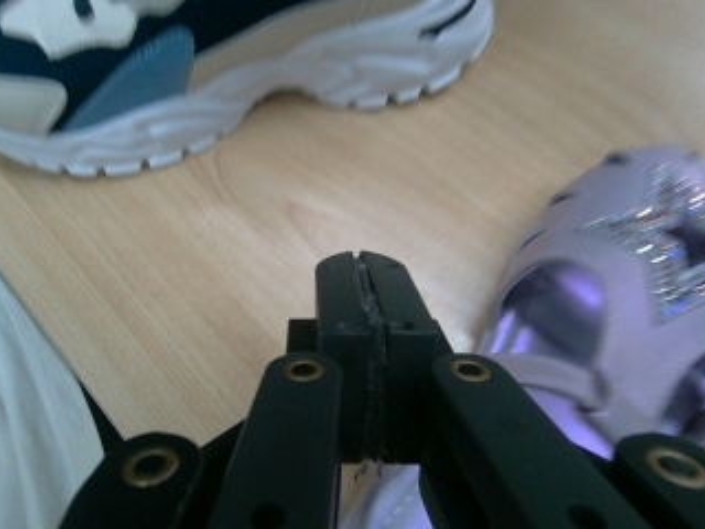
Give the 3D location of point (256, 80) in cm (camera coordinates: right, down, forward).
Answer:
(-3.8, -7.4, 18.9)

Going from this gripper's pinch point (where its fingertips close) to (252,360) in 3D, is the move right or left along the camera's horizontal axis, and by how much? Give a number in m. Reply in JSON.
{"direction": "left", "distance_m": 0.036}

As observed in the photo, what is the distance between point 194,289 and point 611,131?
176 mm

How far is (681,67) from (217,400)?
0.23 m

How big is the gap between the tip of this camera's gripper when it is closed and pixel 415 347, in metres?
0.04

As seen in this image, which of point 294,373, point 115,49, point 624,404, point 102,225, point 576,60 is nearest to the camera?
point 294,373

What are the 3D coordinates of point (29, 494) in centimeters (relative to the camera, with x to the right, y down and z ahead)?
(-15.1, 10.8, 21.2)

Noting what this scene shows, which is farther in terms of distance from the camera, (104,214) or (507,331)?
(104,214)

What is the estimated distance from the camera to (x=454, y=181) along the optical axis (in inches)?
7.57

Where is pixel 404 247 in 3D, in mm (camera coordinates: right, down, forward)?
(19, -6, 182)

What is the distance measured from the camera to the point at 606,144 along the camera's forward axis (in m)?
0.20

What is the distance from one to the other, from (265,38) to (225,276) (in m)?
0.09

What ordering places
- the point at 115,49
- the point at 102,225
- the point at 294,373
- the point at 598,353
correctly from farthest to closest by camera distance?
the point at 102,225, the point at 115,49, the point at 598,353, the point at 294,373

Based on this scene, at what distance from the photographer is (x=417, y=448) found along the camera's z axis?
7.9 cm

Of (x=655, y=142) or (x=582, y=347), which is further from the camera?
(x=655, y=142)

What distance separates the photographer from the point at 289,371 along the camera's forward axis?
0.232ft

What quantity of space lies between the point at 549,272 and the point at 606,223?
0.072ft

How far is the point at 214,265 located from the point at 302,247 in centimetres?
3.5

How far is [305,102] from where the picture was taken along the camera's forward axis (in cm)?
20.9

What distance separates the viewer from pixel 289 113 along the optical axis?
0.21m

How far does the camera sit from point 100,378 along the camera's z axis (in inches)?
6.54

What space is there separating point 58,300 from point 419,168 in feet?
0.50

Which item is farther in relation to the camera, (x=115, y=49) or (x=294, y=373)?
(x=115, y=49)

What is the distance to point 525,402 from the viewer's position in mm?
66

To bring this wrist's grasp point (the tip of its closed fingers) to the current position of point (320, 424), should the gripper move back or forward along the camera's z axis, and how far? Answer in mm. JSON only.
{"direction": "back", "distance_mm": 53}

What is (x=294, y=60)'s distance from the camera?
0.603 feet

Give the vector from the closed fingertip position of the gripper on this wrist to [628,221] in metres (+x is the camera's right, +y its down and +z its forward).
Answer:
(0.074, -0.018, 0.022)
